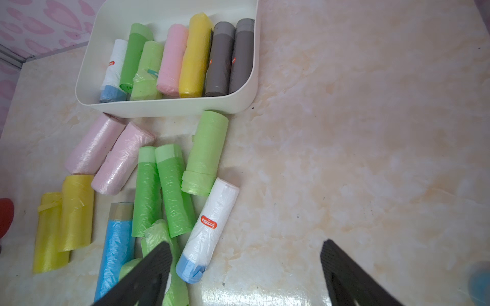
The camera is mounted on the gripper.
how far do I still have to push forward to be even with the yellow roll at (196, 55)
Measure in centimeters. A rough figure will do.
31cm.
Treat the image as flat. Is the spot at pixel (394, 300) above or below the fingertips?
Below.
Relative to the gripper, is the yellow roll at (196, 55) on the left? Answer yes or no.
Yes.
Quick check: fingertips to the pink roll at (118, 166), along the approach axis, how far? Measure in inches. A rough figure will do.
8in.
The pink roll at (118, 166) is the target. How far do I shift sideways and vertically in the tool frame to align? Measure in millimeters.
233mm left and 74mm down.
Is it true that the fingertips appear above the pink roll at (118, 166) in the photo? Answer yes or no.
No.
